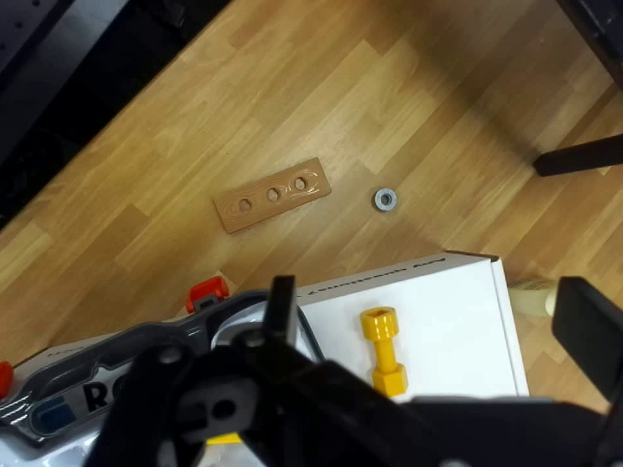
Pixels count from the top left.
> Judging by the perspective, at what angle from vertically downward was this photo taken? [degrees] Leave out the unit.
7
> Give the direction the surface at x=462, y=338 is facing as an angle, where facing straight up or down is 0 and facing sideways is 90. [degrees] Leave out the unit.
3
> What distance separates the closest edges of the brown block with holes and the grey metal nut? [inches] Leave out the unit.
1.8
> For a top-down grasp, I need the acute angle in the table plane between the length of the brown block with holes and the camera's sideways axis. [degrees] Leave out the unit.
22
